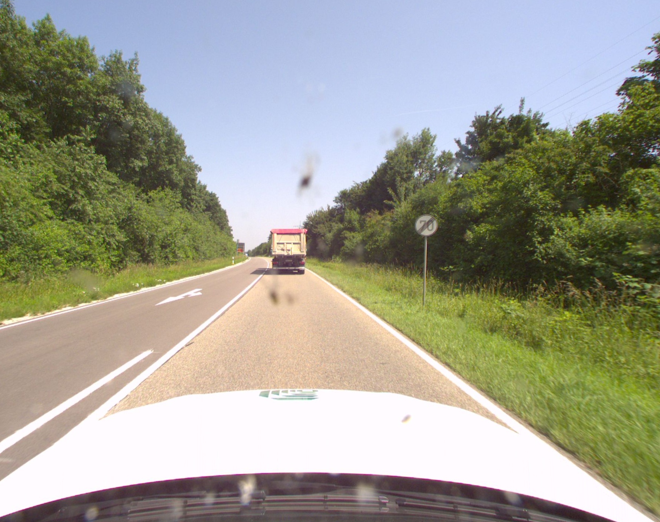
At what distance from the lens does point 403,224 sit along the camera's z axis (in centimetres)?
2436

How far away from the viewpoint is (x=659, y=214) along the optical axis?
30.4ft

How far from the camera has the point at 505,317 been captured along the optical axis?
775 cm

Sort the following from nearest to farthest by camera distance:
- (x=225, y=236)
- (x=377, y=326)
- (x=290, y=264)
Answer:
1. (x=377, y=326)
2. (x=290, y=264)
3. (x=225, y=236)

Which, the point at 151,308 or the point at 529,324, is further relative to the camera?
the point at 151,308

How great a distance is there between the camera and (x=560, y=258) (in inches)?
408

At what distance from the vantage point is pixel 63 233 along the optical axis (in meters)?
15.7

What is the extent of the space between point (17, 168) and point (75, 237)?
4.87 meters

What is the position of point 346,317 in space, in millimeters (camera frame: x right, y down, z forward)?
(342, 1327, 8907)

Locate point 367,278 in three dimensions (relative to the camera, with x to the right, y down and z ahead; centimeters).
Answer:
(190, 91, 2014)

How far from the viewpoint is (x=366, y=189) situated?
51158 mm

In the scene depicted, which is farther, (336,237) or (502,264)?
(336,237)

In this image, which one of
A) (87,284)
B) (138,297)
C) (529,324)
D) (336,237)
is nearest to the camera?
(529,324)

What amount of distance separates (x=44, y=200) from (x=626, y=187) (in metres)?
25.6

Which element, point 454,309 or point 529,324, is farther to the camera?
point 454,309

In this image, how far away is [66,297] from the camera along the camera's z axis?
1076 cm

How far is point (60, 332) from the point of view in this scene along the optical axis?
253 inches

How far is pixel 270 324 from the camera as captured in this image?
7.79 m

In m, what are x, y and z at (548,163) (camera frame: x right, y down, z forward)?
(6.46, -2.91, 11.84)

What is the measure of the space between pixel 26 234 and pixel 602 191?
22438 millimetres

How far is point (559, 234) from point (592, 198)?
436 cm

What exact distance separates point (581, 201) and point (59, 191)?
962 inches

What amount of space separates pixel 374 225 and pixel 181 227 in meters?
19.1
